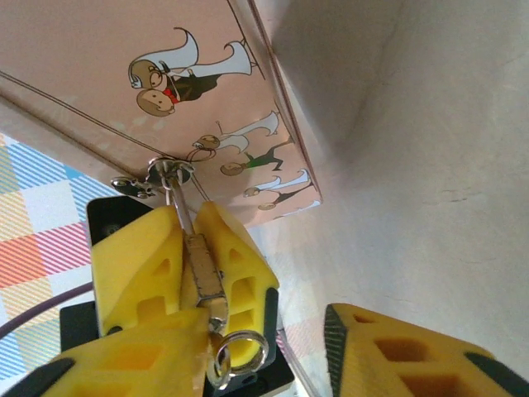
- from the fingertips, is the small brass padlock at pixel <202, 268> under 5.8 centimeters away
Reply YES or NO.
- YES.
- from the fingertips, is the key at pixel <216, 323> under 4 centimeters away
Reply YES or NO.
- YES.
